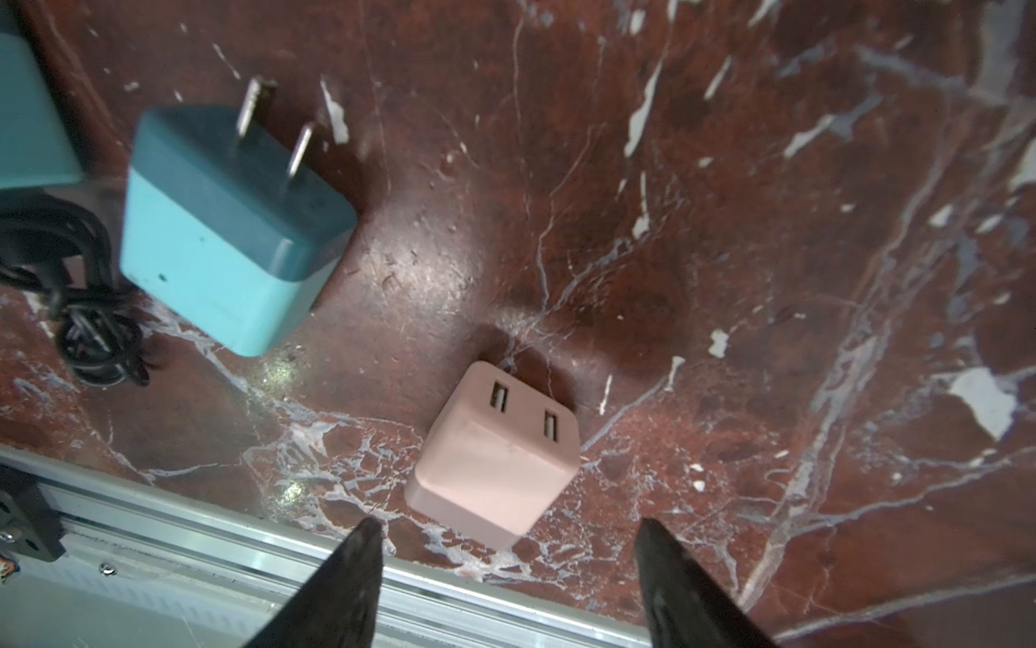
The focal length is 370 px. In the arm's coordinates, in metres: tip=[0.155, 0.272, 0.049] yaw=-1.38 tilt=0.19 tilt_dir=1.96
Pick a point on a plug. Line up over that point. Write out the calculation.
Plug: pixel (498, 464)
Where the gripper would land: (509, 487)
Error right in the image ≈ -0.004 m
Error up in the image ≈ 0.008 m
Image right, in the arm's axes = (cos(yaw), sin(yaw)) = (cos(-1.38), sin(-1.38)) = (0.190, -0.982)
Image up, in the arm's axes = (-sin(yaw), cos(yaw)) = (0.982, 0.190)
Move = error right · image right + error up · image up = -0.004 · (0.190, -0.982) + 0.008 · (0.982, 0.190) = (0.007, 0.005) m
Goal = tip + move = (0.155, 0.272) + (0.007, 0.005) = (0.162, 0.277) m
Length of the move = √(0.007² + 0.005²) = 0.009 m
Already lined up (within 0.02 m)? 0.009 < 0.02, so yes
